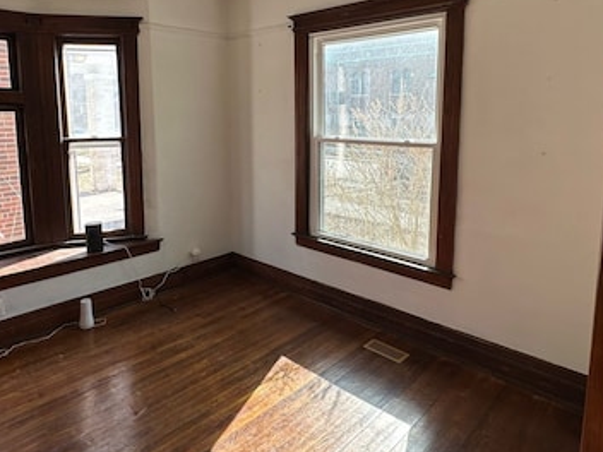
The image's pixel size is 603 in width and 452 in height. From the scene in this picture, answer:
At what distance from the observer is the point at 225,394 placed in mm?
2407

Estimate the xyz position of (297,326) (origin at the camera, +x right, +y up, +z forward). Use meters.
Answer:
(-0.05, -0.67, 3.12)

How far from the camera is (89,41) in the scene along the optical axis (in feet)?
9.85

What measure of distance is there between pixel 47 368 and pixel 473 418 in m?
2.34

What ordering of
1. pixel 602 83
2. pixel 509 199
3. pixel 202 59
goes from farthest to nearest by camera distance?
pixel 202 59 > pixel 509 199 > pixel 602 83

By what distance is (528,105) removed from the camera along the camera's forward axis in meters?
2.23

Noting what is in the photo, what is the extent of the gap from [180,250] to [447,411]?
2.29 m

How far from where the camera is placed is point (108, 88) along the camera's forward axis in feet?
10.3

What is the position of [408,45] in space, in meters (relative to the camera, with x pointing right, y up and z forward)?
(0.65, 1.13, 2.58)

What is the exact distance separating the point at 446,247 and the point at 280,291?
1.47 m

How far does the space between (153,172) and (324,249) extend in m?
1.47

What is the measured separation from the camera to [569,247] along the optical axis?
89.5 inches

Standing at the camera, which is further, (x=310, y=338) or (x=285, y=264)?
(x=285, y=264)

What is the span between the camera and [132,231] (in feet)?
11.3

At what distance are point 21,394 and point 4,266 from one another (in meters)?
0.93

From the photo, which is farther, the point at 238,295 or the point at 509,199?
the point at 238,295

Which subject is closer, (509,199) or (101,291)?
(509,199)

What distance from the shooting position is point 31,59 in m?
2.80

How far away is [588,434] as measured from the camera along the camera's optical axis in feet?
4.21

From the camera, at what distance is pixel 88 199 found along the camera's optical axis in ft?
10.7

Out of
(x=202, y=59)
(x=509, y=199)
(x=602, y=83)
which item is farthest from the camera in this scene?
(x=202, y=59)

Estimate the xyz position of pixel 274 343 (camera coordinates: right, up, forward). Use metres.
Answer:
(-0.19, -0.73, 2.90)

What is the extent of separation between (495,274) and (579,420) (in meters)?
0.74
